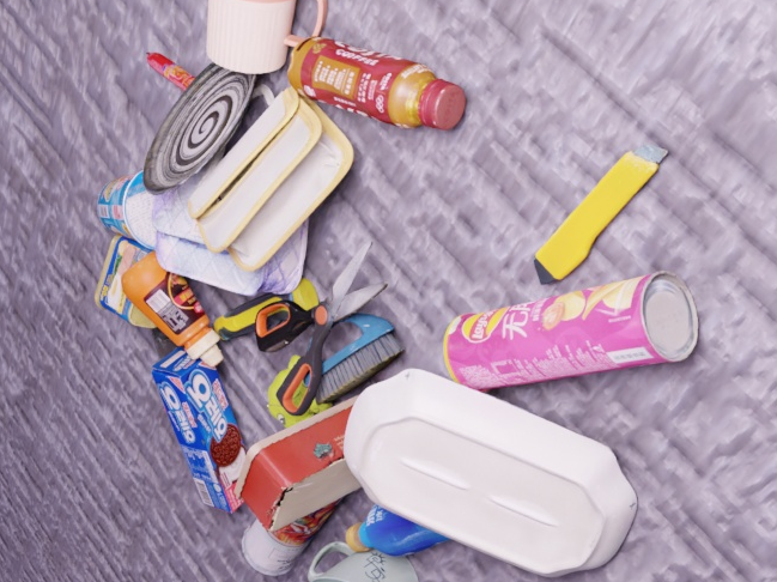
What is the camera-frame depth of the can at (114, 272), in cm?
134.0
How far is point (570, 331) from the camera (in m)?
0.865
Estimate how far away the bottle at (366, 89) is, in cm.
97.1
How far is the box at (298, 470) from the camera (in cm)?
111.5
